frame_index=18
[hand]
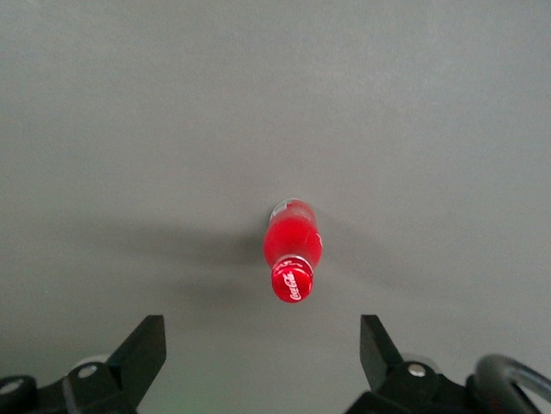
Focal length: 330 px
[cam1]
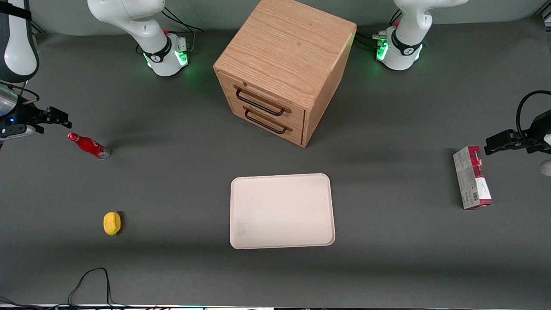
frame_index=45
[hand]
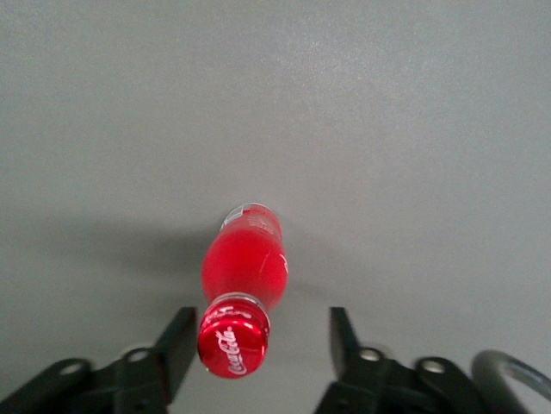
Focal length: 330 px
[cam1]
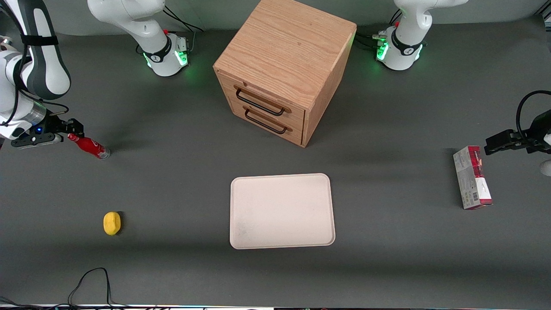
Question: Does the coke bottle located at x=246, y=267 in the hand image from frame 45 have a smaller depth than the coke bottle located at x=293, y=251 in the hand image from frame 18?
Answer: Yep

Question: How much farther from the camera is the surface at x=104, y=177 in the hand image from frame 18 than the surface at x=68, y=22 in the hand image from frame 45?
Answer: 12.2 cm

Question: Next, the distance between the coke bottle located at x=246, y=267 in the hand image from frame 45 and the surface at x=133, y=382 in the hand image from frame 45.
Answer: 7.8 cm

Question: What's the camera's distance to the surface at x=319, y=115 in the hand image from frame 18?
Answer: 36.6 cm

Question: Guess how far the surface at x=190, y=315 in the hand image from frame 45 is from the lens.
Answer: 13.6 cm

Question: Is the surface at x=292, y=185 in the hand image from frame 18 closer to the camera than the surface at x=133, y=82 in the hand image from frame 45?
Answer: Nope

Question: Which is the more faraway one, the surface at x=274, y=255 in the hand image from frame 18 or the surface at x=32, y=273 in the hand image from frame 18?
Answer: The surface at x=32, y=273 in the hand image from frame 18

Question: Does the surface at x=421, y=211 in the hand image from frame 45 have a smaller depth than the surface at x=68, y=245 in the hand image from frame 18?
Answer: Yep

